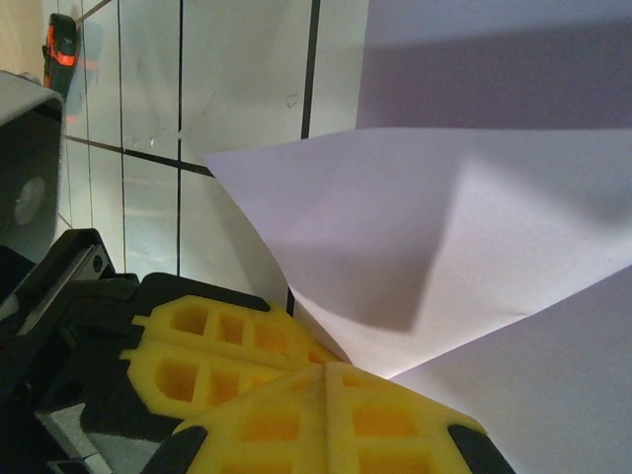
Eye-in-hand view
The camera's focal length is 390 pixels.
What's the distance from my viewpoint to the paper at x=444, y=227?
9.1cm
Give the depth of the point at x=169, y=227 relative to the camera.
22.0cm
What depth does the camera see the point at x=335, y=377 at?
8.1cm
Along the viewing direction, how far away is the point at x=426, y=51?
9.1cm
